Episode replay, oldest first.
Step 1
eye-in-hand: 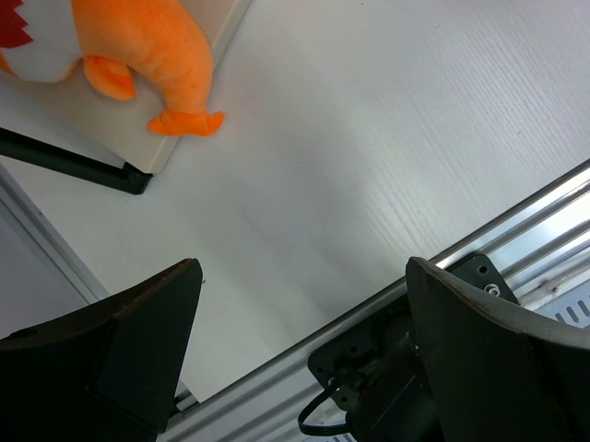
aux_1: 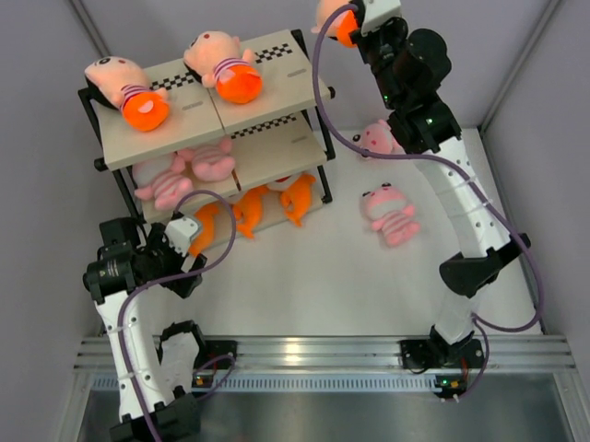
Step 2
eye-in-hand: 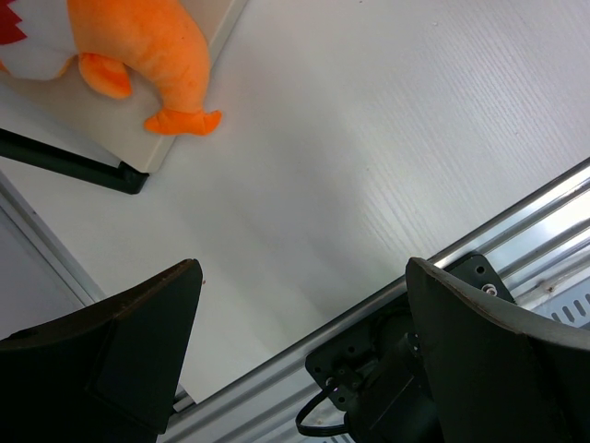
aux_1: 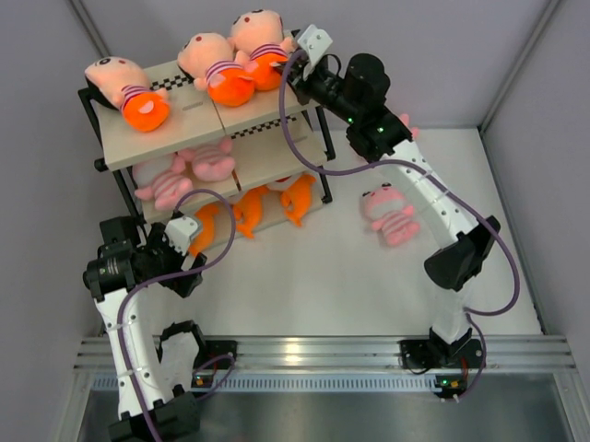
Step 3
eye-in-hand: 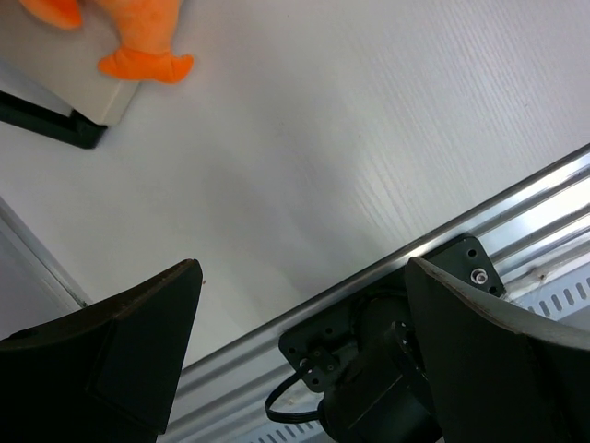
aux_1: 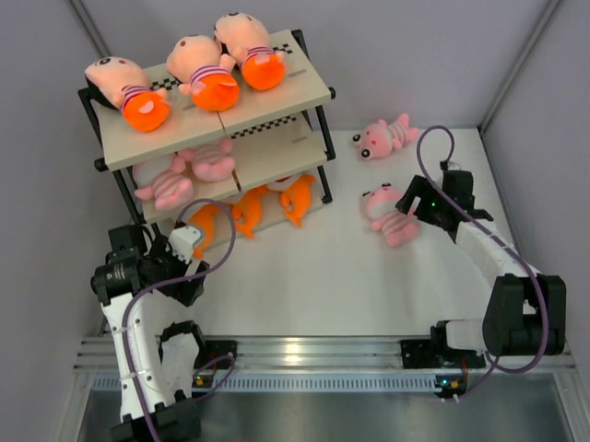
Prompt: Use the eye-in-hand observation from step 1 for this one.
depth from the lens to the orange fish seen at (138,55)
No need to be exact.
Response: Looks like 246 millimeters.

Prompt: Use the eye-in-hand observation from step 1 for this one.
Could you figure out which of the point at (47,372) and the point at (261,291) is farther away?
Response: The more distant is the point at (261,291).

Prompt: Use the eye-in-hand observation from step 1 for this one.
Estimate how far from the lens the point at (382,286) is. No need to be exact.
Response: It's about 343 millimeters away.

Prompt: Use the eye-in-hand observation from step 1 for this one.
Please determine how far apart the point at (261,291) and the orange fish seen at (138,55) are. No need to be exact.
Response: That's roughly 225 millimeters.

